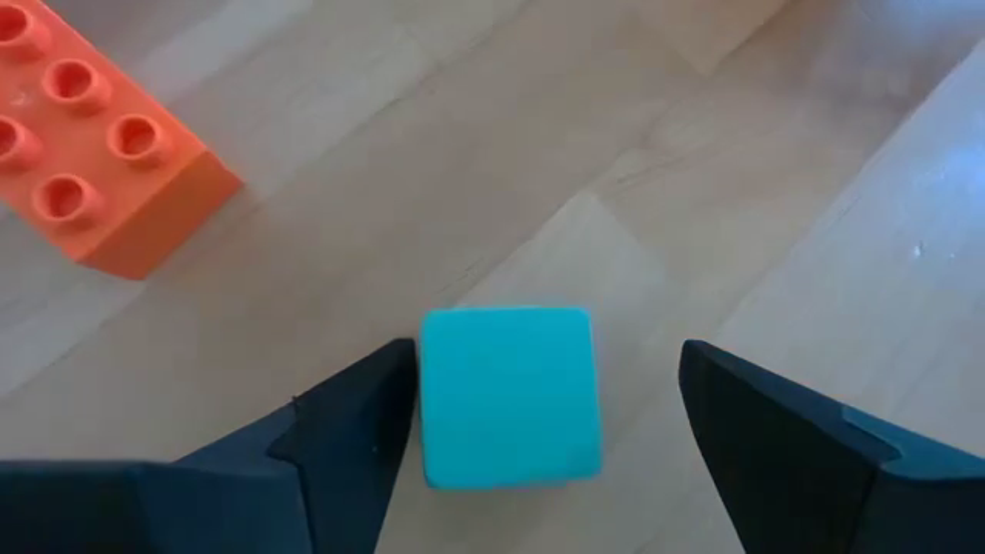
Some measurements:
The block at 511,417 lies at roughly eighty-one millimetres from the camera.
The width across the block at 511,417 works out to twenty-nine millimetres.
